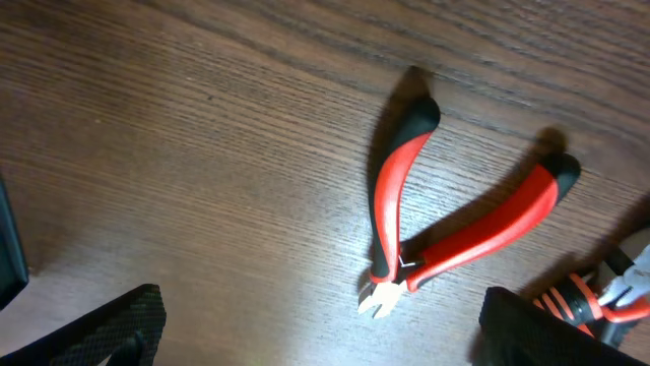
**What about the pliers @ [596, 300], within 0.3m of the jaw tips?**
yep

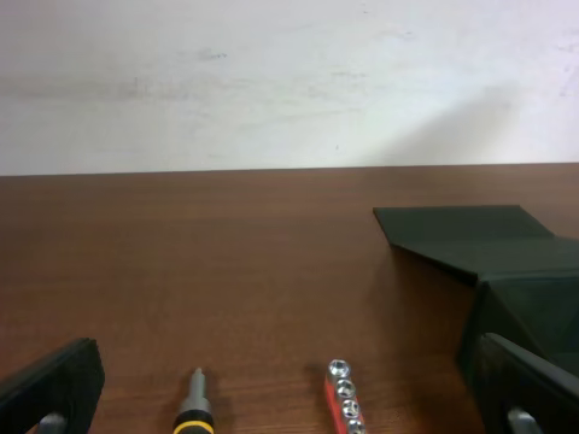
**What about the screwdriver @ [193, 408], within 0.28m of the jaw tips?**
yep

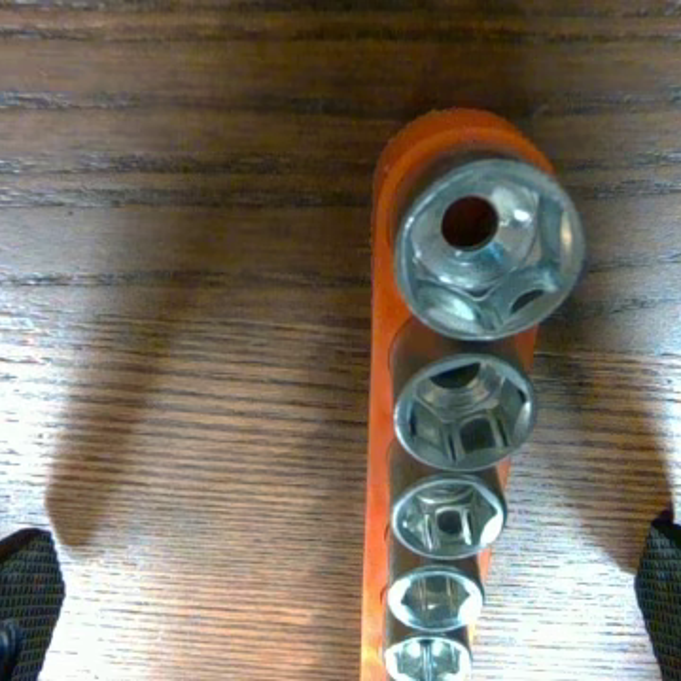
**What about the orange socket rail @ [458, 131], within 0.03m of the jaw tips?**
nope

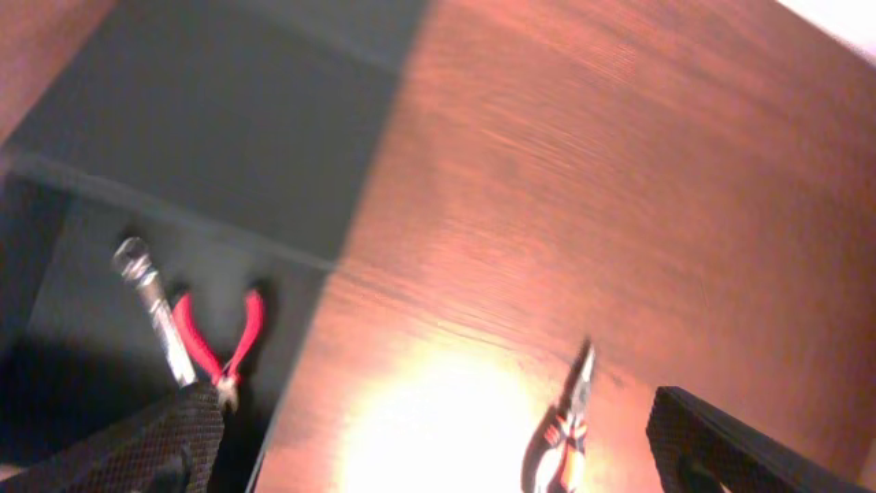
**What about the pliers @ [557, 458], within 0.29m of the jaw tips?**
nope

